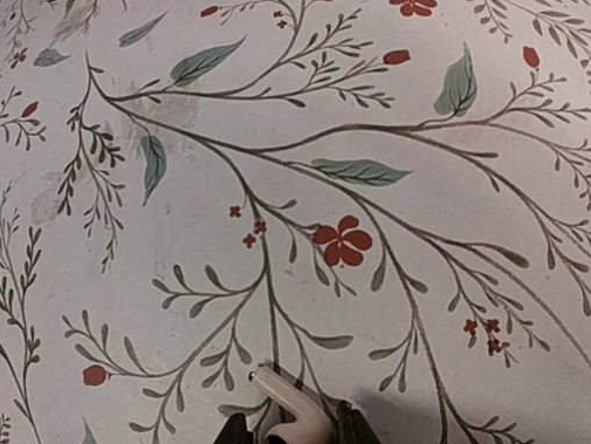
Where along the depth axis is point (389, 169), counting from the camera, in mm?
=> 115 mm
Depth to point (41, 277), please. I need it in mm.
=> 130 mm
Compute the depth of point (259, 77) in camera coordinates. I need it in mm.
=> 134 mm
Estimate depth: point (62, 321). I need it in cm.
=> 12.3 cm
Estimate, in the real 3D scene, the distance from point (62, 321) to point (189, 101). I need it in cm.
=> 9.2 cm
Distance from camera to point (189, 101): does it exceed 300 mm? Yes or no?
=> No
